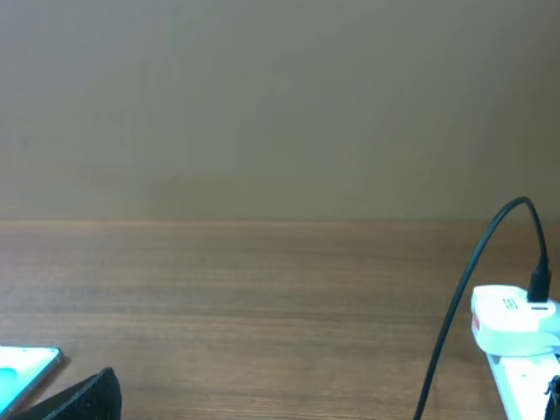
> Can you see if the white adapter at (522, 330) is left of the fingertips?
no
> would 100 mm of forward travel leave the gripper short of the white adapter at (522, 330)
yes
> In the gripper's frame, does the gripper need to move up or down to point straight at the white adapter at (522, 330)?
down
